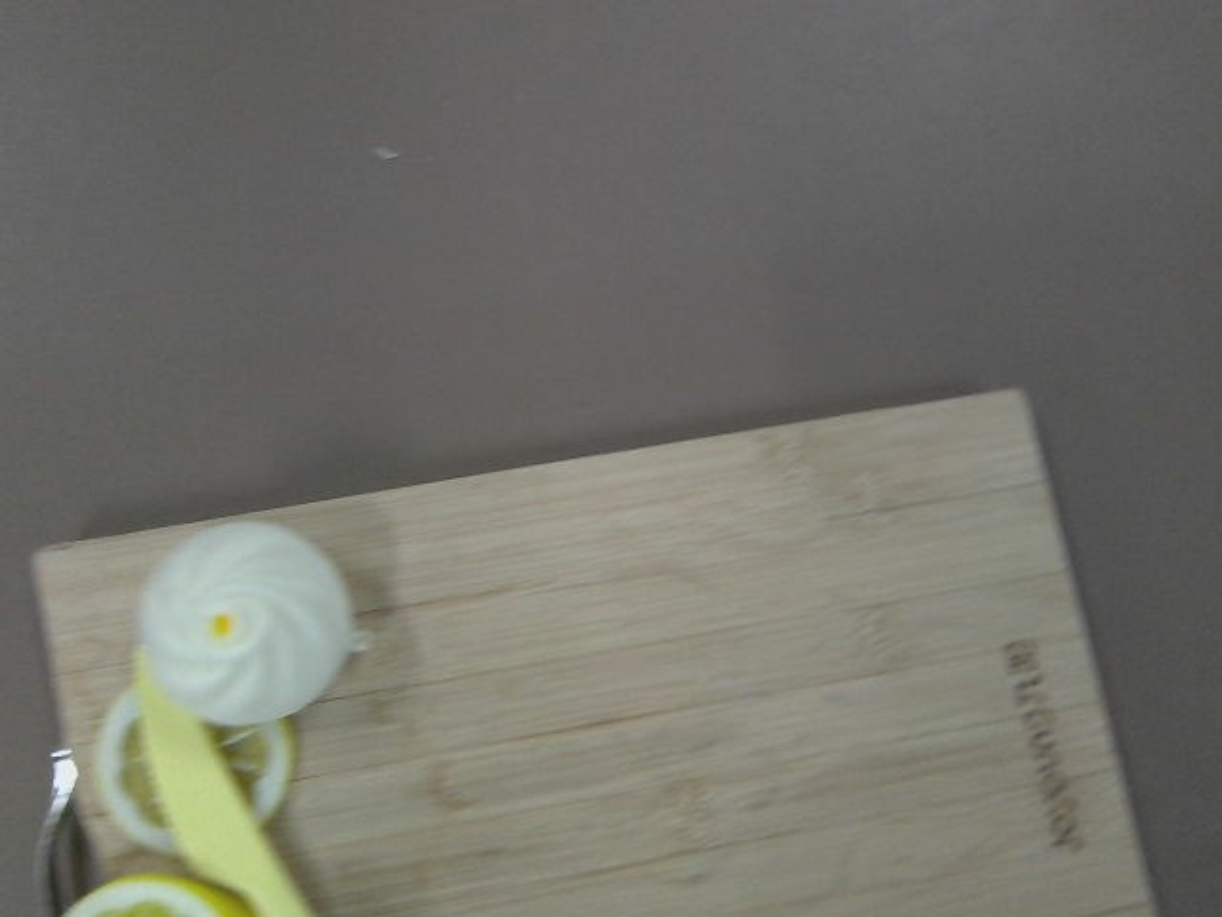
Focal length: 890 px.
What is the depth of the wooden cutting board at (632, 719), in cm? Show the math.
Physical span ≈ 24.9 cm
Opposite edges: (299, 769), (1088, 651)
Apparent span = sqrt((1088 - 299)^2 + (769 - 651)^2) = 798 px
Depth = focal length * physical span / apparent span = 890 * 24.9 / 798 = 27.8 cm
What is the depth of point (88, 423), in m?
0.308
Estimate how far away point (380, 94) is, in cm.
32.1
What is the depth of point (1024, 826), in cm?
27.8
